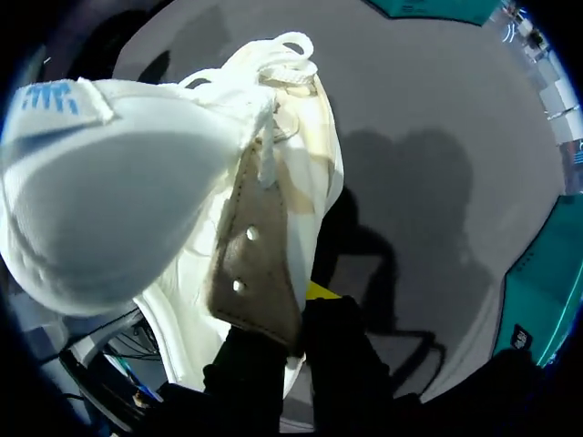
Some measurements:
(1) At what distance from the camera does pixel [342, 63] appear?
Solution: It's 16.9 centimeters away.
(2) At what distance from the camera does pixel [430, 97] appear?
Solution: It's 15.1 centimeters away.
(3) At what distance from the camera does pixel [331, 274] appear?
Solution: It's 18.5 centimeters away.
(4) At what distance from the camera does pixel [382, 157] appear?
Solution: It's 16.9 centimeters away.
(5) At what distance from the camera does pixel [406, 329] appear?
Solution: It's 17.0 centimeters away.
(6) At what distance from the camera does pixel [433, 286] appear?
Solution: It's 16.3 centimeters away.
